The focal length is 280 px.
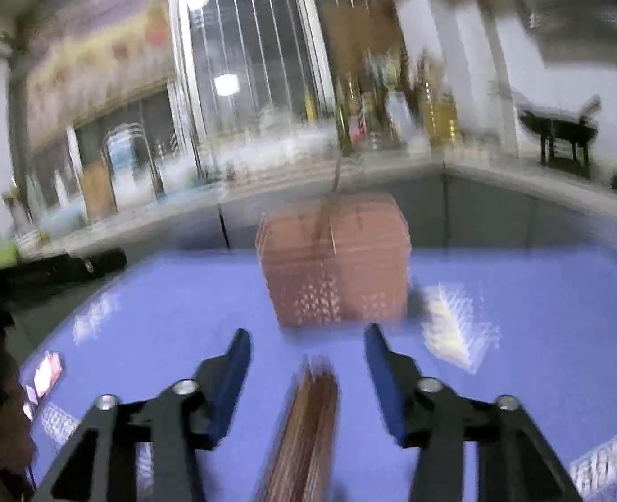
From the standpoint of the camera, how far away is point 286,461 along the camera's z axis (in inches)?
6.96

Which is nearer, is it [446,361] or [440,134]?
[446,361]

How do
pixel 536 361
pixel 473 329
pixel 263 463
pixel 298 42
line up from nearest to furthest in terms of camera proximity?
1. pixel 263 463
2. pixel 536 361
3. pixel 473 329
4. pixel 298 42

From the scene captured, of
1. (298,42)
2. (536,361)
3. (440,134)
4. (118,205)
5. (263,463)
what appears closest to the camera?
(263,463)

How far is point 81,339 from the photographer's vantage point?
357 mm

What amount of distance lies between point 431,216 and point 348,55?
965mm

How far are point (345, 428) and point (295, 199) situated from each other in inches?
26.04

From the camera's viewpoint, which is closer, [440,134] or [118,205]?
[440,134]

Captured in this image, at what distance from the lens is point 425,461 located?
0.149 feet

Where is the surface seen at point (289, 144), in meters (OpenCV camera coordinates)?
(-0.086, -0.495, 1.224)

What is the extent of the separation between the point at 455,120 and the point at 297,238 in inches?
40.14

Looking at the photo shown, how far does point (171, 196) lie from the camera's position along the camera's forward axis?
969 mm

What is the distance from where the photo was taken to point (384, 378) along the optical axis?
0.085 meters

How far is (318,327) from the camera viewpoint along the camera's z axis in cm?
31.2

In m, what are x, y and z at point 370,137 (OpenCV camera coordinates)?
(0.273, -0.502, 1.131)

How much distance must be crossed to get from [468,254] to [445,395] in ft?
2.946

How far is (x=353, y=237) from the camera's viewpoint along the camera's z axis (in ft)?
1.179

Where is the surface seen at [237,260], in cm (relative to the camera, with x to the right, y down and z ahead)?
(-14.9, 2.0, 56.9)

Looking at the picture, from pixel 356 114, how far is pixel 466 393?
131.6cm

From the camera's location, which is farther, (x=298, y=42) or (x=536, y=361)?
(x=298, y=42)

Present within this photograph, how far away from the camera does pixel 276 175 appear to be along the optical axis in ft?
2.745

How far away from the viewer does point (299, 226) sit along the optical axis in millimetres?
358

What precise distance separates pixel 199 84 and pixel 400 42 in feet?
3.690
